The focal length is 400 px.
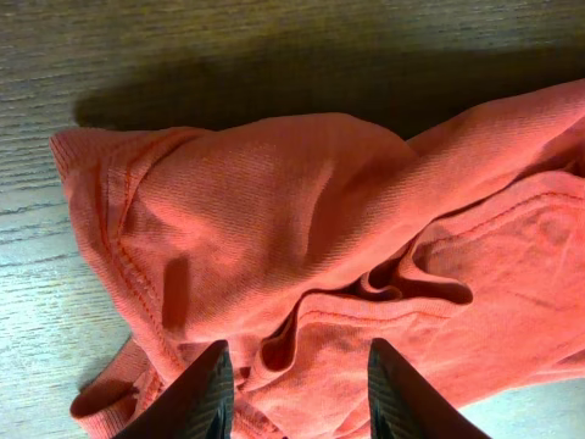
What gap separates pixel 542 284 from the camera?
15.2 centimetres

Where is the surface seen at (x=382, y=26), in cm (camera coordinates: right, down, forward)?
(2.8, -6.0, 12.1)

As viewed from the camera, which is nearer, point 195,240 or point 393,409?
point 393,409

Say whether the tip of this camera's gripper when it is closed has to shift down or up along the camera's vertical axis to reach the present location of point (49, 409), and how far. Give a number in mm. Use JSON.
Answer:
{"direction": "down", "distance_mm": 54}

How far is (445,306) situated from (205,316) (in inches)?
3.33

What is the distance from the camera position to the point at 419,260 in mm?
143

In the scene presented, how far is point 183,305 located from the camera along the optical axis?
4.86 inches

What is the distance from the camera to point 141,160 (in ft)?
0.36

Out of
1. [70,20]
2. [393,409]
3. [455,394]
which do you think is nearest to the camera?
[393,409]

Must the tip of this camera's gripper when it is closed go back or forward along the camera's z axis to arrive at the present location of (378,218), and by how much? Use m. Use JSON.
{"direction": "forward", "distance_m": 0.019}

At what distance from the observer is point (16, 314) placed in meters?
0.15

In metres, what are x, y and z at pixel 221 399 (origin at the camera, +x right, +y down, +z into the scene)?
(-0.015, 0.037, 0.082)

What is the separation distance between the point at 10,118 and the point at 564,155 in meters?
0.18

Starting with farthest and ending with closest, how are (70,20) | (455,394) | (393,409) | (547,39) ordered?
1. (455,394)
2. (547,39)
3. (70,20)
4. (393,409)

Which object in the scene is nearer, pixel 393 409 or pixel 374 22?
pixel 393 409

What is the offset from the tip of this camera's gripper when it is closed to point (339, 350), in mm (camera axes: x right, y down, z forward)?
(15, 13, 47)

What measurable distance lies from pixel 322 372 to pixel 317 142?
8.3 cm

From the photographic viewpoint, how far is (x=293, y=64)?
123 millimetres

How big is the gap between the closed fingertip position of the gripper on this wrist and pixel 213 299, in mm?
38

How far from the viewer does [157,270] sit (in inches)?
4.79

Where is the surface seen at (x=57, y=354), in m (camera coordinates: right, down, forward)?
(-0.099, 0.057, 0.169)

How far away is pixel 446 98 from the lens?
0.14 meters

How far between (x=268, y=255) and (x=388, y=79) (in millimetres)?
70

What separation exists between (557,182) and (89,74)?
0.511 ft

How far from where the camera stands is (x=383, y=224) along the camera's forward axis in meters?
0.12

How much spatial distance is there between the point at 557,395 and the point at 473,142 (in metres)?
0.22

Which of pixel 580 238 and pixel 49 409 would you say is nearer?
pixel 580 238
